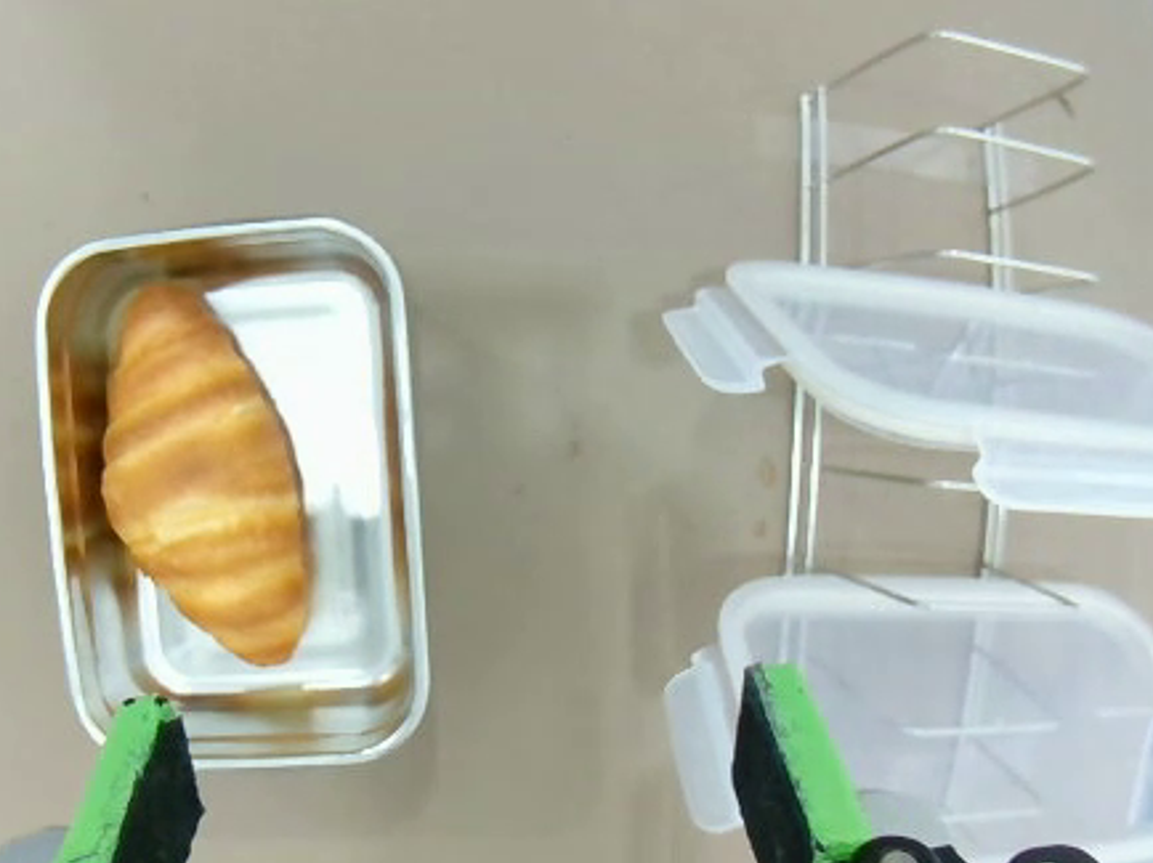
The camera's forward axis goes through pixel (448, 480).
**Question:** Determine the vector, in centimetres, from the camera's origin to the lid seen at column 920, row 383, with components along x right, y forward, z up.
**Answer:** (12.2, 22.8, 2.6)

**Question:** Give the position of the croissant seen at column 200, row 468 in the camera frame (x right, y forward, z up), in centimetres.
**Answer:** (-8.4, 32.4, 0.6)

